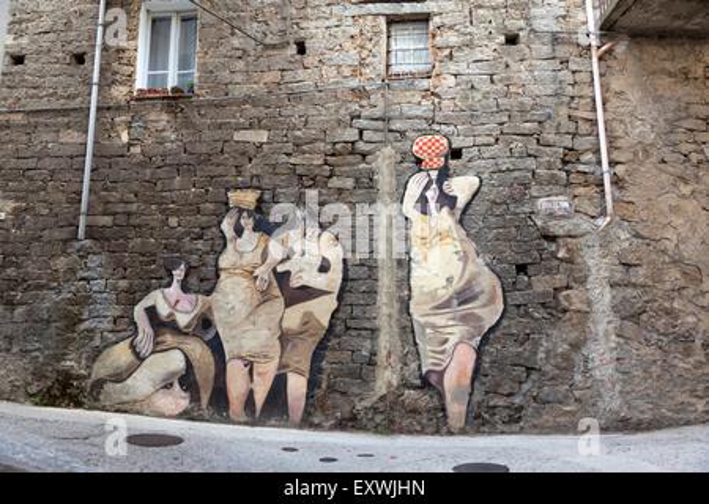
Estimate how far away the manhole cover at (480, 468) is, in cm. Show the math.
Edge pixels: (452, 467), (508, 467)
Physical span ≈ 37.9 cm
Span in pixels = 508 - 452 = 56 px
Focal length ≈ 580 px
Distance = focal length · physical span / span in pixels = 580 · 37.9 / 56 = 392.5 cm
